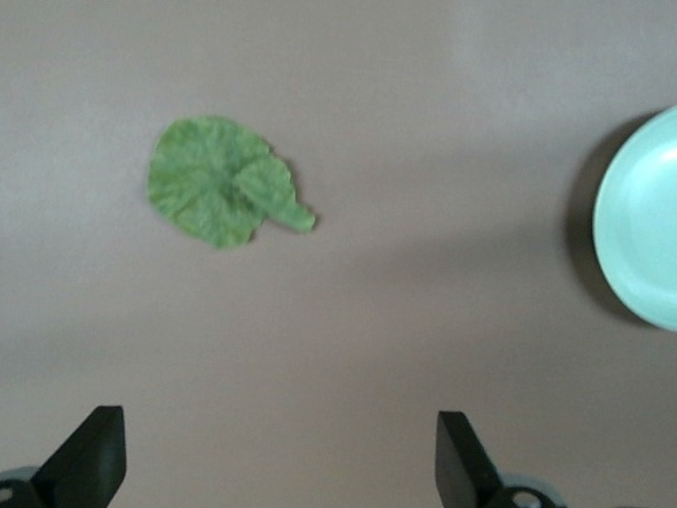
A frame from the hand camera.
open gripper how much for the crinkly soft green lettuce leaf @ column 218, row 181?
Around 101 mm
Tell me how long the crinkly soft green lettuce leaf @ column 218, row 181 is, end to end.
Around 147 mm
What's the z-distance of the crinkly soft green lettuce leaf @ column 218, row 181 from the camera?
Around 455 mm
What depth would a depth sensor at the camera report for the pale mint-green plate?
Around 465 mm
